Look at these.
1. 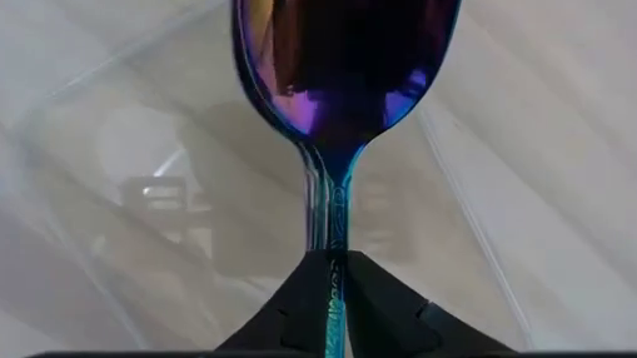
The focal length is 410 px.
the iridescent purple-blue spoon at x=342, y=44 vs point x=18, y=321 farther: point x=18, y=321
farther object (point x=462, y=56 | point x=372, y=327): point x=462, y=56
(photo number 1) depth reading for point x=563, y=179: 14.7 centimetres
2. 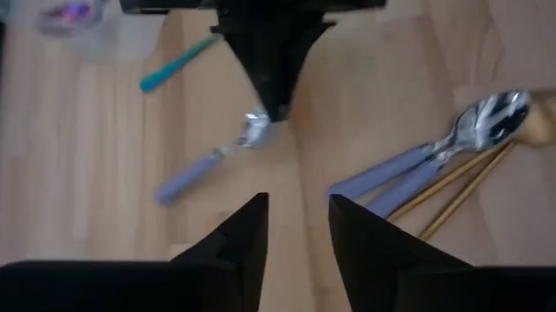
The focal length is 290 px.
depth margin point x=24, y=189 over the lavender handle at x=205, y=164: 4.6 centimetres
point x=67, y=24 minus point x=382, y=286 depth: 26.5 centimetres
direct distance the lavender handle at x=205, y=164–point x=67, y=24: 23.8 centimetres
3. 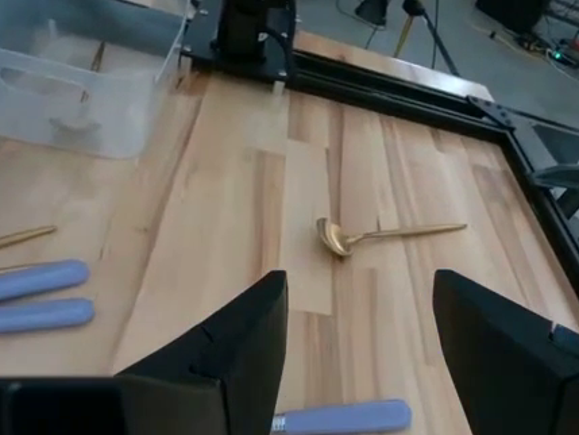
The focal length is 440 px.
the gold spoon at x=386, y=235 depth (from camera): 39.0 centimetres
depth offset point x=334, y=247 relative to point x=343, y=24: -267.8 centimetres
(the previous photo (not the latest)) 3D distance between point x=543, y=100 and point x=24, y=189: 51.9 centimetres
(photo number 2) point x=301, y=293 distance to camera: 24.1 centimetres
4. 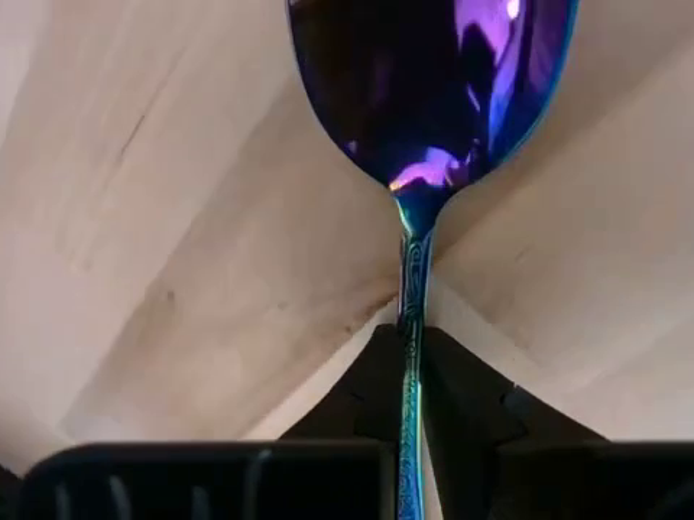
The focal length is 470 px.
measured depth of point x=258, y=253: 10.9 centimetres
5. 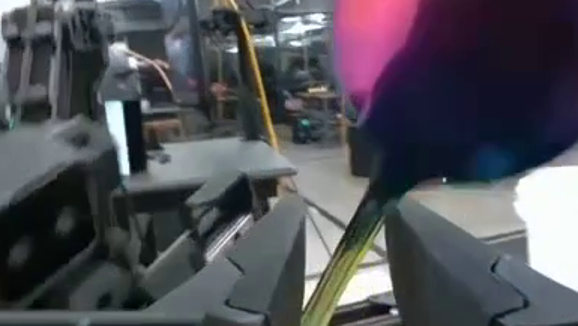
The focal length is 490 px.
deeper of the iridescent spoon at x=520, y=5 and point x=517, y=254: point x=517, y=254
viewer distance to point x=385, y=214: 9.9 centimetres
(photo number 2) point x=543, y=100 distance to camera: 21.8 centimetres
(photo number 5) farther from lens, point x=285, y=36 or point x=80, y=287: point x=285, y=36
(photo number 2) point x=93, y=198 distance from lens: 30.8 centimetres
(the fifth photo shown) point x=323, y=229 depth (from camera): 359.1 centimetres
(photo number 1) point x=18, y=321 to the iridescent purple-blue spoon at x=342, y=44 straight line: 13.3 centimetres
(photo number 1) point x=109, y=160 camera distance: 12.3 centimetres
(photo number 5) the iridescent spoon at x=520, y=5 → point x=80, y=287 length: 17.1 centimetres
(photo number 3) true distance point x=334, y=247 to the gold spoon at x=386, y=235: 6.6 centimetres
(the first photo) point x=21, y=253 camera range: 12.3 centimetres
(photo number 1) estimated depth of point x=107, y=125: 12.2 centimetres
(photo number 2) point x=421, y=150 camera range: 23.7 centimetres
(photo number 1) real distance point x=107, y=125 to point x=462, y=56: 11.6 centimetres
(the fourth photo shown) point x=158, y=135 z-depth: 10.3 centimetres
